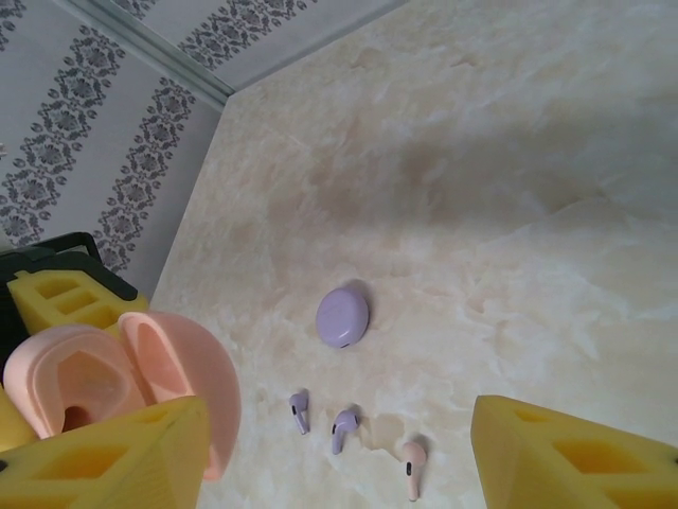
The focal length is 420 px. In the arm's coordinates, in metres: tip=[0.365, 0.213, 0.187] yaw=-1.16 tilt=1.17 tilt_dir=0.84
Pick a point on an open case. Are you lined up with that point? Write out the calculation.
Open case: pixel (95, 382)
Spot straight below the gripper: (589, 462)
Error right in the picture ≈ -0.039 m
Error up in the picture ≈ 0.007 m
Picture right, in the arm's axes = (cos(yaw), sin(yaw)) = (cos(-1.16), sin(-1.16)) = (0.399, -0.917)
Picture up, in the arm's axes = (-sin(yaw), cos(yaw)) = (0.917, 0.399)
Move = error right × picture right + error up × picture up = -0.039 × (0.399, -0.917) + 0.007 × (0.917, 0.399) = (-0.009, 0.039) m
Target = tip + move = (0.365, 0.213) + (-0.009, 0.039) = (0.356, 0.252) m
Distance to move = √((-0.009)² + 0.039²) = 0.040 m
Lined up (within 0.02 m)? 0.040 ≥ 0.02, so no
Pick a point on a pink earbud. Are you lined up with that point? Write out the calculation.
Pink earbud: pixel (413, 464)
Spot straight below the gripper: (589, 462)
Error right in the picture ≈ -0.098 m
Error up in the picture ≈ 0.005 m
Picture right, in the arm's axes = (cos(yaw), sin(yaw)) = (cos(-1.16), sin(-1.16)) = (0.399, -0.917)
Picture up, in the arm's axes = (-sin(yaw), cos(yaw)) = (0.917, 0.399)
Move = error right × picture right + error up × picture up = -0.098 × (0.399, -0.917) + 0.005 × (0.917, 0.399) = (-0.035, 0.092) m
Target = tip + move = (0.365, 0.213) + (-0.035, 0.092) = (0.330, 0.305) m
Distance to move = √((-0.035)² + 0.092²) = 0.098 m
Lined up (within 0.02 m)? 0.098 ≥ 0.02, so no
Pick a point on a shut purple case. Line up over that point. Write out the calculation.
Shut purple case: pixel (342, 316)
Spot straight below the gripper: (589, 462)
Error right in the picture ≈ -0.142 m
Error up in the picture ≈ 0.112 m
Picture right, in the arm's axes = (cos(yaw), sin(yaw)) = (cos(-1.16), sin(-1.16)) = (0.399, -0.917)
Picture up, in the arm's axes = (-sin(yaw), cos(yaw)) = (0.917, 0.399)
Move = error right × picture right + error up × picture up = -0.142 × (0.399, -0.917) + 0.112 × (0.917, 0.399) = (0.046, 0.175) m
Target = tip + move = (0.365, 0.213) + (0.046, 0.175) = (0.411, 0.388) m
Distance to move = √(0.046² + 0.175²) = 0.181 m
Lined up already (within 0.02 m)? 0.181 ≥ 0.02, so no
